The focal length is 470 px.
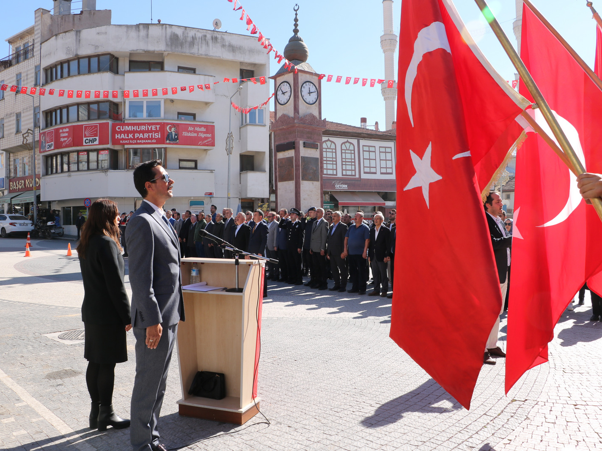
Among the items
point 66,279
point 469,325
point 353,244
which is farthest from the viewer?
point 66,279

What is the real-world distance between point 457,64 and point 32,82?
1769 inches

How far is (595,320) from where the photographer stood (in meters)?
7.72

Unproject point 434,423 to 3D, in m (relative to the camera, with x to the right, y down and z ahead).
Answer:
(1.10, 1.63, 3.85)

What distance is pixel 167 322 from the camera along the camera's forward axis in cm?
322

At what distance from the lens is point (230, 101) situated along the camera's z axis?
3579 cm

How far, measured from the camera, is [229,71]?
120ft

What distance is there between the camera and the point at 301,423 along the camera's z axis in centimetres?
381

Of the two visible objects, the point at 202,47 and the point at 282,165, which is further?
the point at 202,47

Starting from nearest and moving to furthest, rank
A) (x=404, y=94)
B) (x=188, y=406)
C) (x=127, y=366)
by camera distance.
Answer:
(x=404, y=94)
(x=188, y=406)
(x=127, y=366)

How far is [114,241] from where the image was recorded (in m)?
3.82

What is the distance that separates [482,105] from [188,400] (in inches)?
126

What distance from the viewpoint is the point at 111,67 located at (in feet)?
113

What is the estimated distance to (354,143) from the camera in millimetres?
40680

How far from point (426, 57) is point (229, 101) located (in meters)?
34.7

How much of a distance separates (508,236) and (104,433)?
17.9 ft

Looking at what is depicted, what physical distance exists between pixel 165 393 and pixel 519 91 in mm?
4058

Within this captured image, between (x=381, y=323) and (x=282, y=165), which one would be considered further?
(x=282, y=165)

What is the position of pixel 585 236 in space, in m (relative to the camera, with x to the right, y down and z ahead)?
(1.99, 0.07, 3.28)

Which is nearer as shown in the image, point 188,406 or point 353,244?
point 188,406

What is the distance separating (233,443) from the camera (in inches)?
135

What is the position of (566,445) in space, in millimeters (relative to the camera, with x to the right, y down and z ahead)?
(1933, 1603, 3414)

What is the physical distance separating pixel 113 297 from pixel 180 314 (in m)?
0.61
